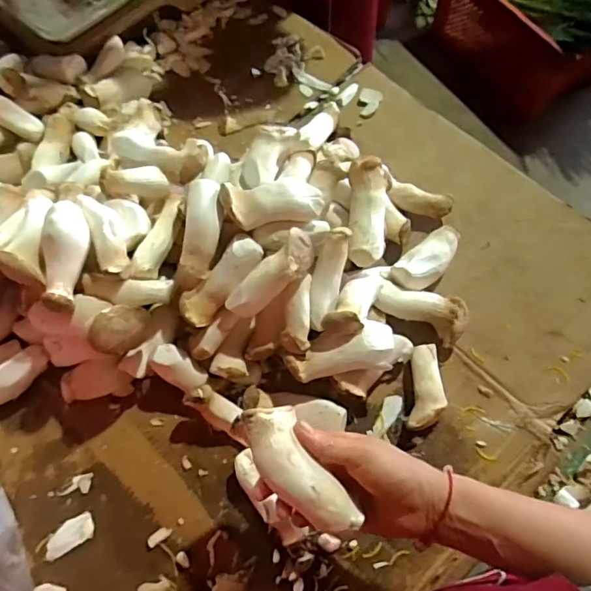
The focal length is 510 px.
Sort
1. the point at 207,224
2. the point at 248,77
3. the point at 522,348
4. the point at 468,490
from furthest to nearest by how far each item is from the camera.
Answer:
the point at 248,77
the point at 522,348
the point at 207,224
the point at 468,490

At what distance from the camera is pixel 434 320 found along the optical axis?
564 millimetres

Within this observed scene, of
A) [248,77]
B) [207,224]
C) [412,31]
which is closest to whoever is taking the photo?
[207,224]

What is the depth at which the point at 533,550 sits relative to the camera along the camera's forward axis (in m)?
0.37

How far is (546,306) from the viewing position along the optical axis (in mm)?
582

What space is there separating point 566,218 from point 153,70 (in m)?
0.60

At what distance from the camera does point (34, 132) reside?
63.6 cm

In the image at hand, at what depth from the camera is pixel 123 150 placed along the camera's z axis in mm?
588

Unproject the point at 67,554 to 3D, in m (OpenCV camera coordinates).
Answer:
(-0.227, 0.258, 0.507)

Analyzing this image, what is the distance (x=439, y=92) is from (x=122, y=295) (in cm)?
143.4

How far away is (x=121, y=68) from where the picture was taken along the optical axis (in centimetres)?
69.9

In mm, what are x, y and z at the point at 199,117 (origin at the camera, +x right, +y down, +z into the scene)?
(-134, -249, 711)

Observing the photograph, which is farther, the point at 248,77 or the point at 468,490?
the point at 248,77

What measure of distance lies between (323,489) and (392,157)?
0.45m

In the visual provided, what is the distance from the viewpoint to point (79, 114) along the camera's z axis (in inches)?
25.46

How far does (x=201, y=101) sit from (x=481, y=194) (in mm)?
403

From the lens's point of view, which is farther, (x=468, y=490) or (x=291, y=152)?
(x=291, y=152)

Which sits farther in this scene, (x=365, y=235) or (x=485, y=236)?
(x=485, y=236)

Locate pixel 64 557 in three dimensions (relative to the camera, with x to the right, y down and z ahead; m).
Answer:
(-0.231, 0.261, 0.507)

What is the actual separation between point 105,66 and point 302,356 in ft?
1.60

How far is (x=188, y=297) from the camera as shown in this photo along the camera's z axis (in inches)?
20.51

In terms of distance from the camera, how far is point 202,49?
0.76 metres

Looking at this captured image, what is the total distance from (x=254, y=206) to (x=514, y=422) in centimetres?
35.4
